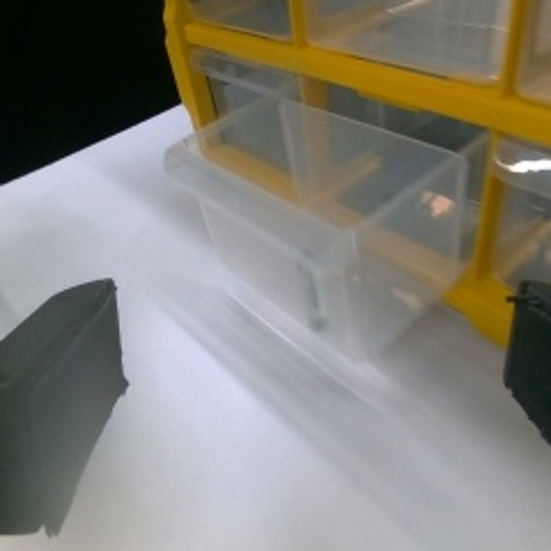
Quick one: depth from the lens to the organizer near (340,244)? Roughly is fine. It's roughly 17 centimetres from the lens.
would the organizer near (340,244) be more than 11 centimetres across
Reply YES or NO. YES
